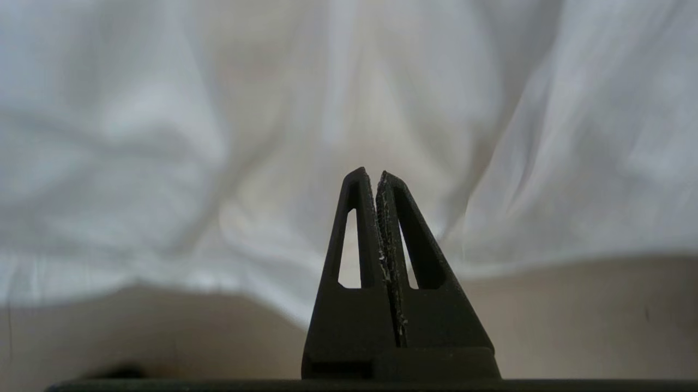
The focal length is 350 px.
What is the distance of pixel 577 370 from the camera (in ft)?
2.066

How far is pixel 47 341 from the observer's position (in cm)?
57.2

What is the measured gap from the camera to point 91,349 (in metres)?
0.575

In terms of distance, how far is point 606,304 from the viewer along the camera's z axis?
2.062ft

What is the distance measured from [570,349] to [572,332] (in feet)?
0.102

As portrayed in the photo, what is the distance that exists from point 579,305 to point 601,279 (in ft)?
0.204

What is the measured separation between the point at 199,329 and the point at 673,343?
0.840m

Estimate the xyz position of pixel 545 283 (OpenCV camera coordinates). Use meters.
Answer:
(0.348, 0.154, 0.626)

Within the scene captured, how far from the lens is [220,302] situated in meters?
0.583

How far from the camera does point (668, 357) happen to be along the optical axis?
0.631 m

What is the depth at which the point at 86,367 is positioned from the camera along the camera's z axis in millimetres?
575

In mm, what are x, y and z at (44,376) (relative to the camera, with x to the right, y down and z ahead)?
(-505, 295, 574)

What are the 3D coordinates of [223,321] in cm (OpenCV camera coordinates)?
(-21.3, 20.6, 58.4)

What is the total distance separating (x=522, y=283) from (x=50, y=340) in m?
0.806

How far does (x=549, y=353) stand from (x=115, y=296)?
29.83 inches

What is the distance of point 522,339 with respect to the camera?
628 millimetres

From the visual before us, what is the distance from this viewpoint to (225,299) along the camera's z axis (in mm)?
584

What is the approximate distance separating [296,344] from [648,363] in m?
0.635
